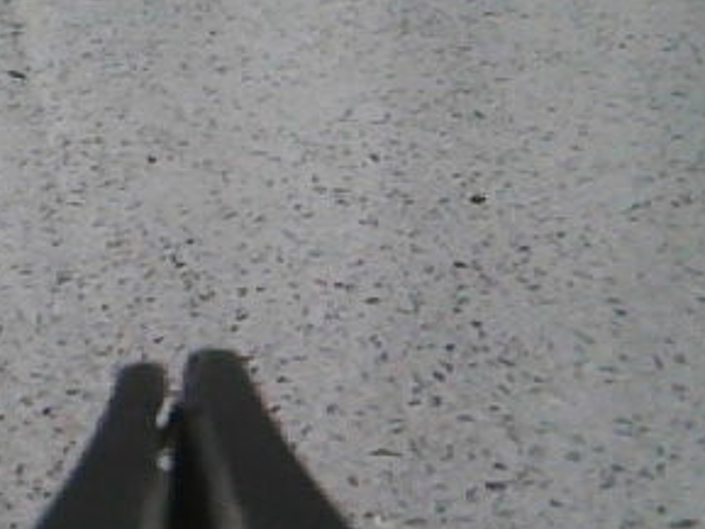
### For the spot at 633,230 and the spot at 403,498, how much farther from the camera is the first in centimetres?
6 cm

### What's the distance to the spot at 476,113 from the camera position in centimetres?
31 cm

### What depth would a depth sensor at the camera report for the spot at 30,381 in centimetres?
22 cm

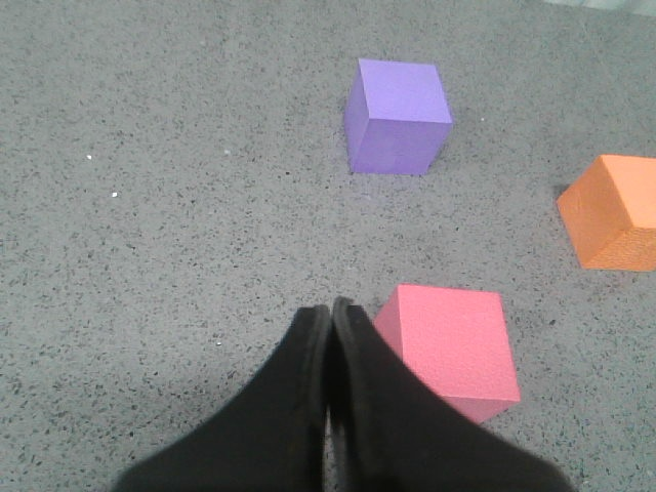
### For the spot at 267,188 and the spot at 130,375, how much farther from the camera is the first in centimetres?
9 cm

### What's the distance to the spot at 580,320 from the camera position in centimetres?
35 cm

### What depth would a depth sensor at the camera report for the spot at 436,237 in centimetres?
37 cm

